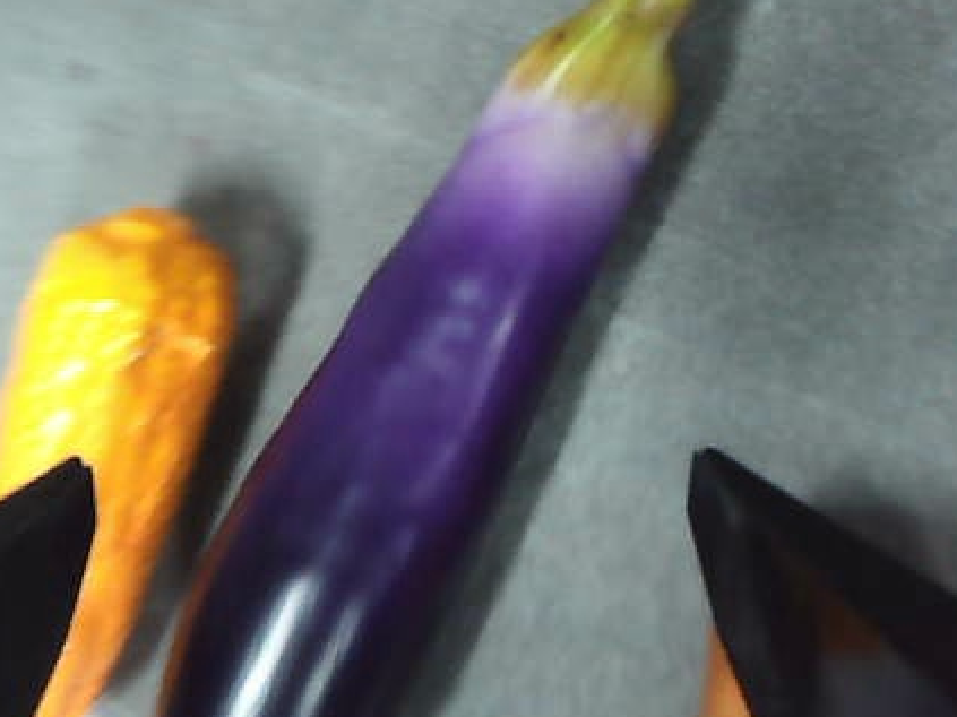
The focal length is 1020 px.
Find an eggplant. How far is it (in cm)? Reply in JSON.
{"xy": [320, 589], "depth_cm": 19.3}
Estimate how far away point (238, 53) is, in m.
0.26
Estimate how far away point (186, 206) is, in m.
0.26
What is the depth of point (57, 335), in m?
0.22
